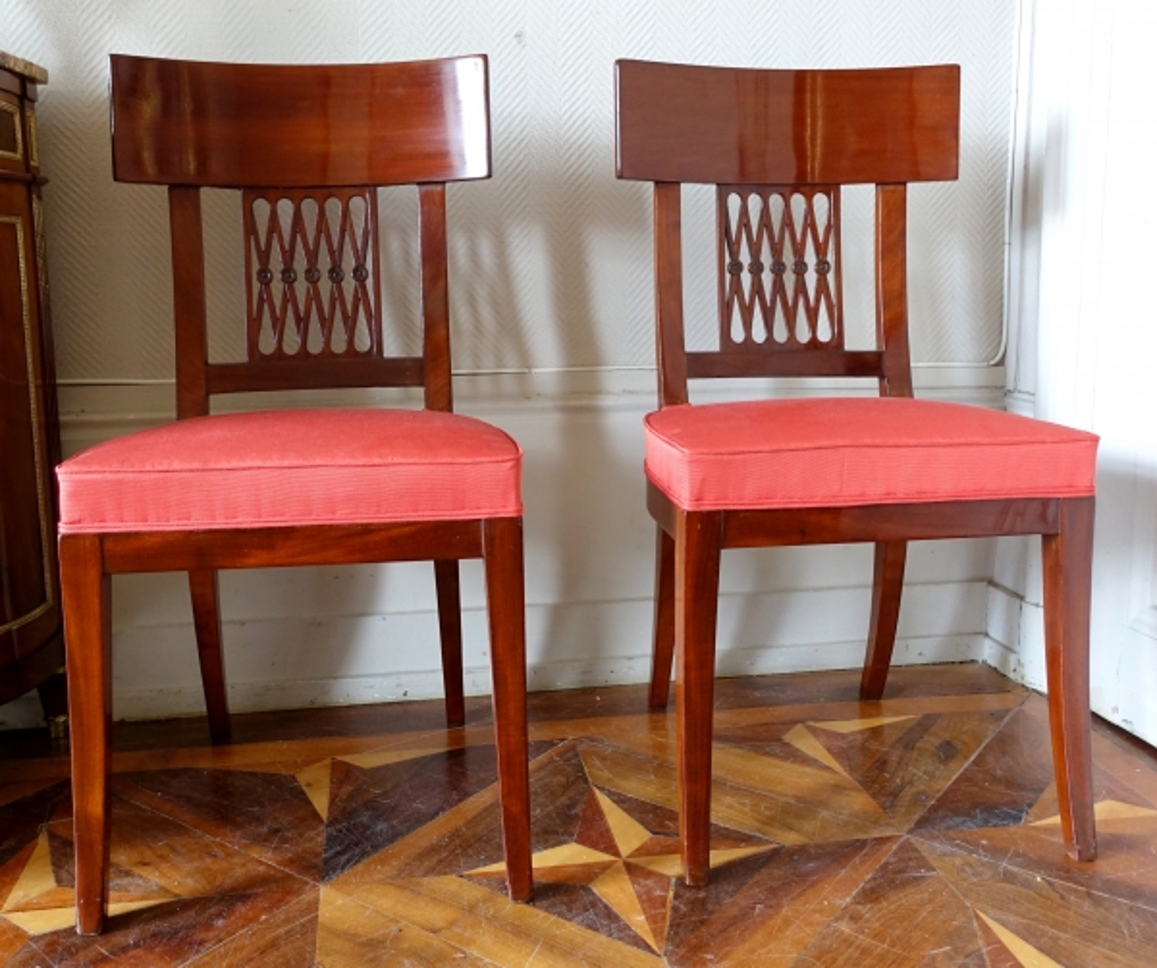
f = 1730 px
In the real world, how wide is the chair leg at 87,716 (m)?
About 0.04 m
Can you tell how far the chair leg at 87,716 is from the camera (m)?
About 1.66 m
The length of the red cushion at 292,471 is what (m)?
About 0.44 m
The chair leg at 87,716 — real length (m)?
About 0.38 m
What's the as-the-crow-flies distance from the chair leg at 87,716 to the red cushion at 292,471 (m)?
About 0.31 m
